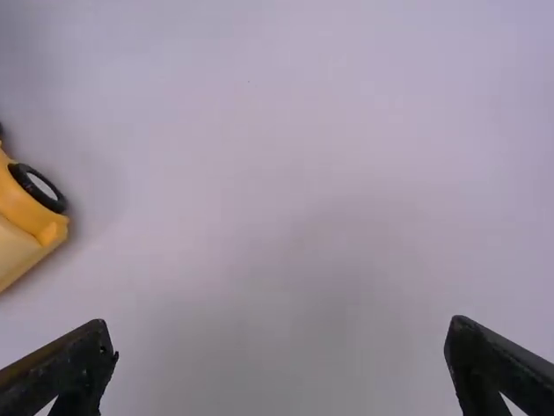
Q1. What's the distance to the car seen at column 25, row 211 from the camera position? A rough figure will do. Answer in a sentence.
A1. It's 13 centimeters away.

Q2. Please tell me the depth of the spot at pixel column 154, row 159 as seen from the camera. A rough figure will do. Answer in a sentence.
A2. It's 17 centimeters away.

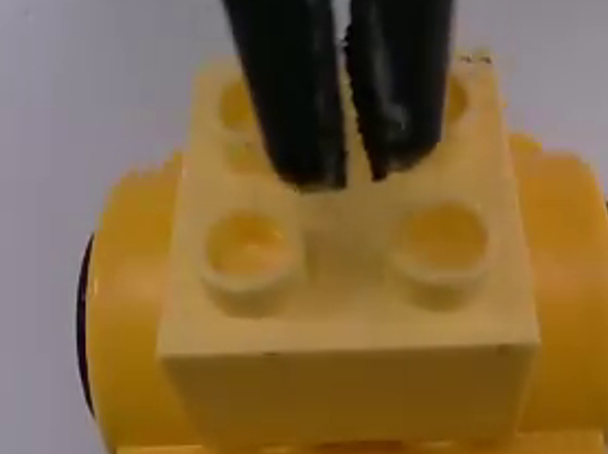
Q3. What's the distance to the pale yellow brick seen at column 350, row 393 from the camera position? A rough figure will do. Answer in a sentence.
A3. It's 8 centimeters away.

Q4. Please tell me the depth of the spot at pixel column 102, row 60 as seen from the camera. A rough figure will do. Answer in a sentence.
A4. It's 16 centimeters away.

